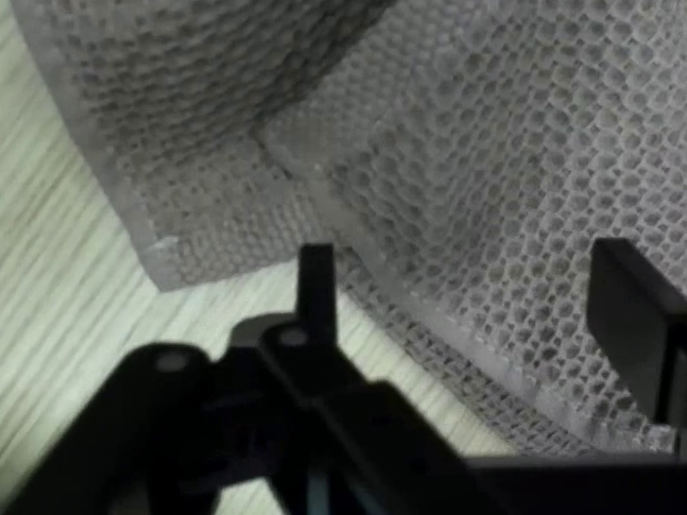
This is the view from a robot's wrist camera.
[request] What's the camera's distance to the point at <404, 267>, in inches? Answer in JSON.
[reply] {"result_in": 8.4}
[request] Quick one: depth of the towel at <456, 116>, in inches? Answer in JSON.
[reply] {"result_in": 7.5}
[request] Which has more distance from the camera: the point at <67, 241> or the point at <399, 431>? Answer in JSON.
[reply] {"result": "point at <67, 241>"}
[request] Which is at a greater distance from the camera, the point at <633, 314> or the point at <500, 210>? Answer in JSON.
[reply] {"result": "point at <500, 210>"}
[request] is the camera less than 1.8 in away from the point at <432, 483>
Answer in JSON.
[reply] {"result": false}
